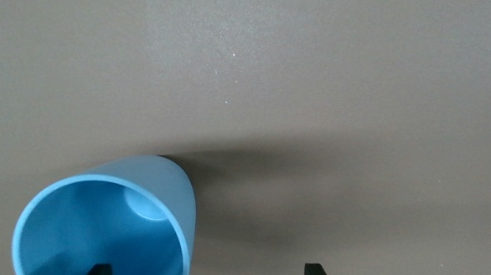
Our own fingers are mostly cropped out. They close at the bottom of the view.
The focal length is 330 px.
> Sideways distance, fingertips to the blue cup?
I'd say 6.8 cm to the left.
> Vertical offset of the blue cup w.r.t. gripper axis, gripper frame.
0.7 cm up in the wrist view.
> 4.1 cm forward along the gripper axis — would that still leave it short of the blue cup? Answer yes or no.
yes
